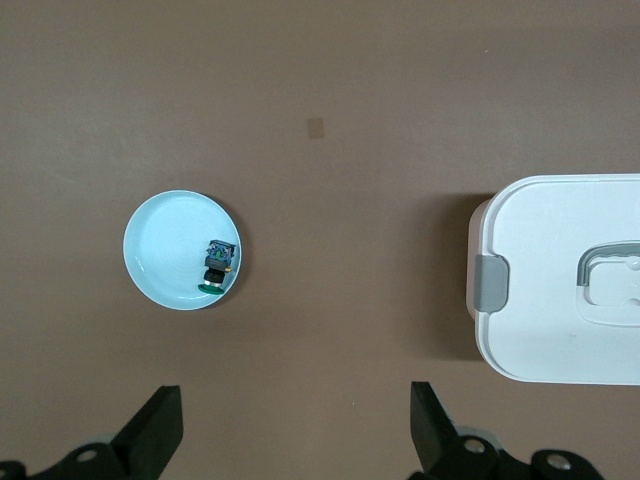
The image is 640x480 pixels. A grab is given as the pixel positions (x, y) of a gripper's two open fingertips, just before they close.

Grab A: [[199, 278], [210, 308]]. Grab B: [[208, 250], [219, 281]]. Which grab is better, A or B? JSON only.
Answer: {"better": "A", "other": "too_narrow"}

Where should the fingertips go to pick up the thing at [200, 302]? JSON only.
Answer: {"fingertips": [[202, 259], [250, 267]]}

